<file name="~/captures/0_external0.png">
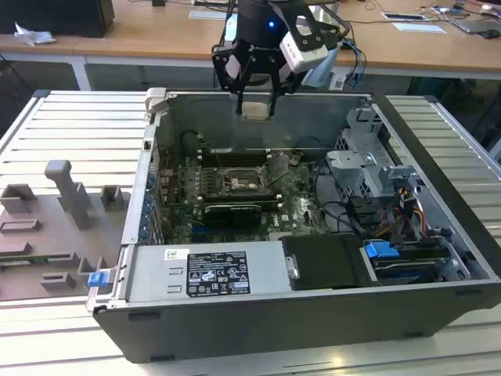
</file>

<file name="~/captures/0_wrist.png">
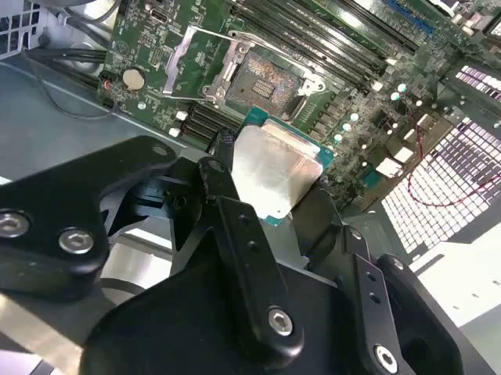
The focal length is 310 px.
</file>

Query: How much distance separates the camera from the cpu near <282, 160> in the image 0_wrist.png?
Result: 5.5 inches
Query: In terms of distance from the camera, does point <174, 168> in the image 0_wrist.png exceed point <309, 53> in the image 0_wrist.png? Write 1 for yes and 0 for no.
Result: 0
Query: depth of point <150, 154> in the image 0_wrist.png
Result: 3.8 inches
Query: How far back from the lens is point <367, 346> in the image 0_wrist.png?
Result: 2.6 inches
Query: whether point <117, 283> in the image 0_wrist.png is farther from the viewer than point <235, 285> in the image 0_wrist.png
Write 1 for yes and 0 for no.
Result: 1
